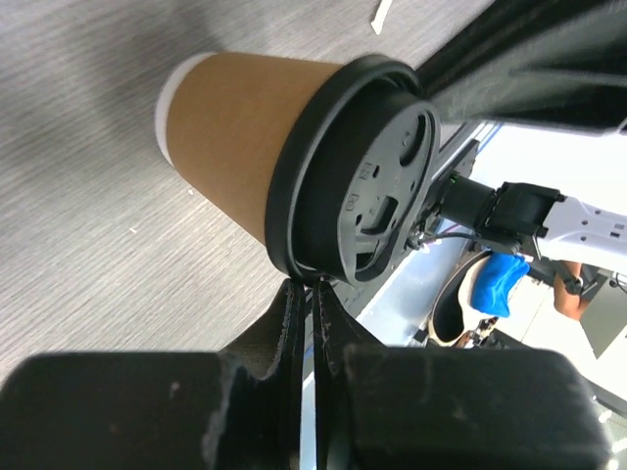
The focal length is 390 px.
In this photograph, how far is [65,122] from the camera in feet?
0.459

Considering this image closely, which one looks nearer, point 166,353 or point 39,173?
point 166,353

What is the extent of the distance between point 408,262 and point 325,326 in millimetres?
510

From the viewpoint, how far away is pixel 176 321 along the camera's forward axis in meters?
0.237

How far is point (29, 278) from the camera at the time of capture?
155 millimetres

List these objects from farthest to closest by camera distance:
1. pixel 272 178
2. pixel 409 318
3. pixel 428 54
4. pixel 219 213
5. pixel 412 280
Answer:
pixel 409 318, pixel 412 280, pixel 428 54, pixel 219 213, pixel 272 178

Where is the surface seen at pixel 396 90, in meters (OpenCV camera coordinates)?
(0.027, -0.048, 0.125)

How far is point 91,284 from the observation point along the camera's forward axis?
0.585ft

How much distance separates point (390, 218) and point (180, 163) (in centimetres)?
8.9

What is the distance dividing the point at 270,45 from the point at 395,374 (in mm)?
202

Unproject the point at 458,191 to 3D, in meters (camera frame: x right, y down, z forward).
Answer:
(0.194, -0.061, 0.516)

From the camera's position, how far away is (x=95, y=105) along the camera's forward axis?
145mm

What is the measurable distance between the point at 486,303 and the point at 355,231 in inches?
34.65

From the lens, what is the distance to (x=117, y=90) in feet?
0.489

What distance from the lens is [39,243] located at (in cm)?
15.2

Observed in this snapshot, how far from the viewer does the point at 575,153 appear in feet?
2.367

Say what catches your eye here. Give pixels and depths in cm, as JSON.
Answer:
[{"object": "kraft-brown cup", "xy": [240, 147], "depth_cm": 12.8}, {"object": "black lid", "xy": [377, 187], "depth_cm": 12.8}]
